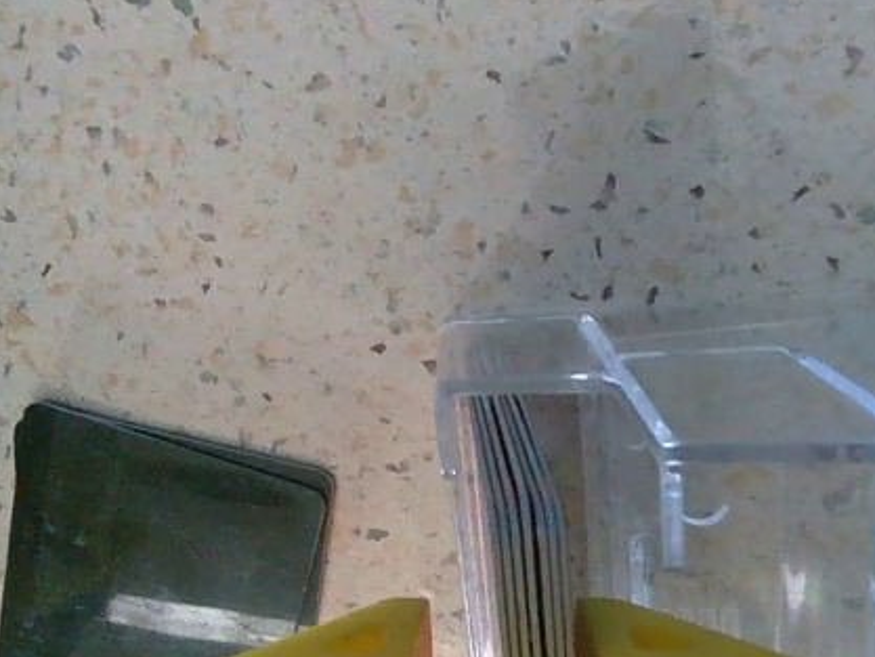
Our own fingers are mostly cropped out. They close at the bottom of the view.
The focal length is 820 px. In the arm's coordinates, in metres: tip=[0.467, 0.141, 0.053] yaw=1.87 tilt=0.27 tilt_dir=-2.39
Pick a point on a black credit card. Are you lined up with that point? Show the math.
Black credit card: at (152, 586)
Where the gripper would land: (502, 637)
Error right in the picture ≈ -0.067 m
Error up in the picture ≈ -0.021 m (as if seen from straight overhead; perspective puts the point's pixel above the landing spot)
Picture right, in the arm's axes = (cos(yaw), sin(yaw)) = (cos(1.87), sin(1.87)) = (-0.295, 0.956)
Picture up, in the arm's axes = (-sin(yaw), cos(yaw)) = (-0.956, -0.295)
Move = error right * picture right + error up * picture up = -0.067 * (-0.295, 0.956) + (-0.021) * (-0.956, -0.295) = (0.040, -0.058) m
New position = tip + move = (0.467, 0.141) + (0.040, -0.058) = (0.507, 0.083) m
Length of the move = sqrt(0.040^2 + (-0.058)^2) = 0.070 m
Lined up (within 0.02 m)? 0.070 >= 0.02, so no
